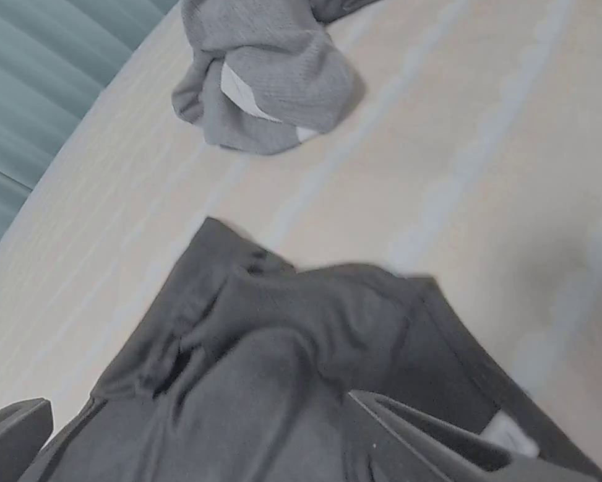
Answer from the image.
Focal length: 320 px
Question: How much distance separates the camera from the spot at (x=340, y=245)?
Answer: 188 mm.

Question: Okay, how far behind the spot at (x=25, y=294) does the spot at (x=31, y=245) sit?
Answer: 114 mm.

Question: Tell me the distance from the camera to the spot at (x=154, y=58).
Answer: 612 mm.

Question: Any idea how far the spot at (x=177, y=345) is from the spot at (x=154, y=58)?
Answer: 684 mm.

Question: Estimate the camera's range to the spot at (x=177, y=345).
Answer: 194 mm.

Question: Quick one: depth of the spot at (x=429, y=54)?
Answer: 214 mm.

